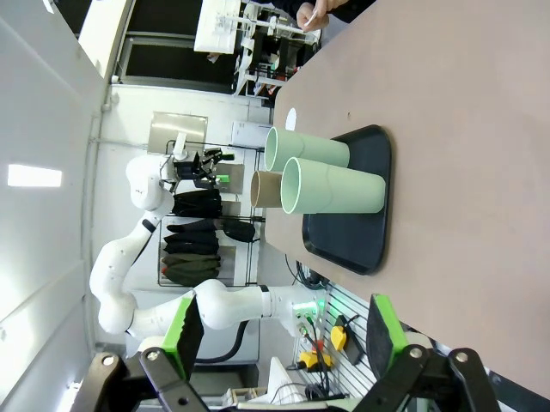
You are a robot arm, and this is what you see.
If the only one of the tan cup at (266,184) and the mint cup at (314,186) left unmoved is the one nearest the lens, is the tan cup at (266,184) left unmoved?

No

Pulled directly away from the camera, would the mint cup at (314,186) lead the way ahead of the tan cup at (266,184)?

No

